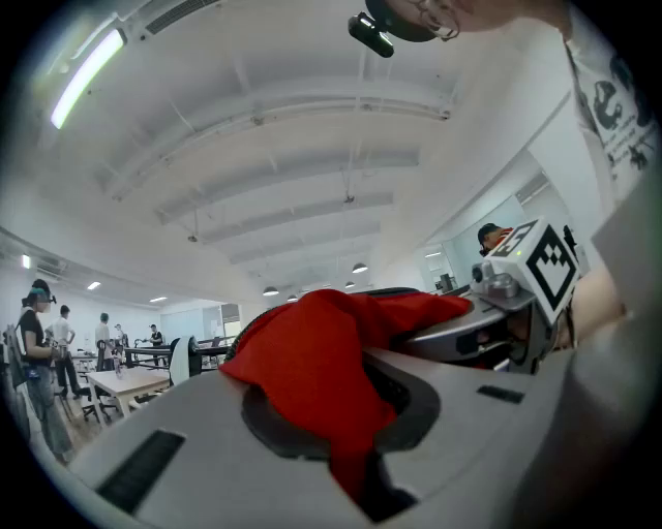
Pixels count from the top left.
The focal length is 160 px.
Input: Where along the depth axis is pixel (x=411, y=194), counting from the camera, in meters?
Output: ~3.411 meters.
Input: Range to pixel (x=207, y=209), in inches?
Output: ~109.0 inches.
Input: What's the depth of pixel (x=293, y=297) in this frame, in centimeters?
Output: ~758.3 centimeters.
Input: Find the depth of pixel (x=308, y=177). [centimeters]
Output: ~261.7 centimeters.
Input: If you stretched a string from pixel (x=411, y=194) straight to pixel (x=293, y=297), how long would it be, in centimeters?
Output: ~662.3 centimeters.
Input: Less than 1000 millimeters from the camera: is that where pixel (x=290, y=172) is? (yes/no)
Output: No.
